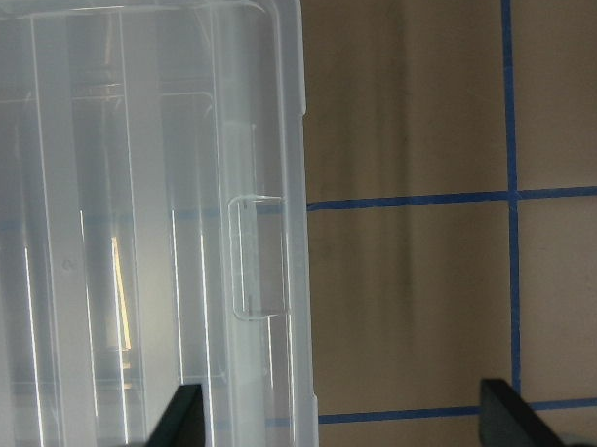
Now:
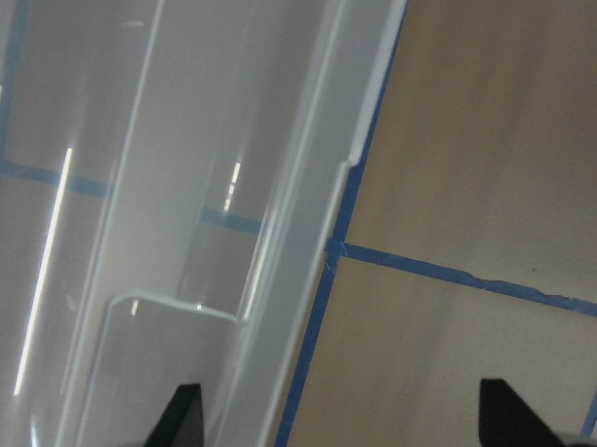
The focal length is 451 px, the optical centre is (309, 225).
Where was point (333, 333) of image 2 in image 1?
[528, 252]
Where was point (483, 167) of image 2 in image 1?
[591, 115]
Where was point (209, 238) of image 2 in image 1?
[432, 213]
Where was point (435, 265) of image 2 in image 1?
[581, 187]
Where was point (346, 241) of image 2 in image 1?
[519, 189]
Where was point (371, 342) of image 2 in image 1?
[555, 250]
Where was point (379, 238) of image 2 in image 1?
[539, 180]
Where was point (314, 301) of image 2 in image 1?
[509, 234]
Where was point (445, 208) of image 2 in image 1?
[575, 149]
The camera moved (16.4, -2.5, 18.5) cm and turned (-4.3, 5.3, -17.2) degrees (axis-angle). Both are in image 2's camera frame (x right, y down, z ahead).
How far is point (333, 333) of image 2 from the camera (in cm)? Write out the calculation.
Match in image 1: (528, 252)
Lens distortion: small
With the camera's turn undone = (528, 252) rotated by (4.3, -5.3, 17.2) degrees = (466, 273)
Shift in x = 466 - 333 = 133 px
Pixels from centre = 466 - 309 = 157 px
Depth = (focal length · move right - pixels from centre · move ahead) / shift = (451 · 16.4 - 157 · 18.5) / 133 = (7396.4 - 2904.5) / 133 = 4491.9 / 133 = 33.8 cm
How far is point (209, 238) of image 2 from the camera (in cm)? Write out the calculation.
Match in image 1: (432, 213)
Lens distortion: small
With the camera's turn undone = (432, 213) rotated by (4.3, -5.3, 17.2) degrees = (392, 210)
Shift in x = 392 - 209 = 183 px
Pixels from centre = 392 - 309 = 83 px
Depth = (focal length · move right - pixels from centre · move ahead) / shift = (451 · 16.4 - 83 · 18.5) / 183 = (7396.4 - 1535.5) / 183 = 5860.9 / 183 = 32.0 cm
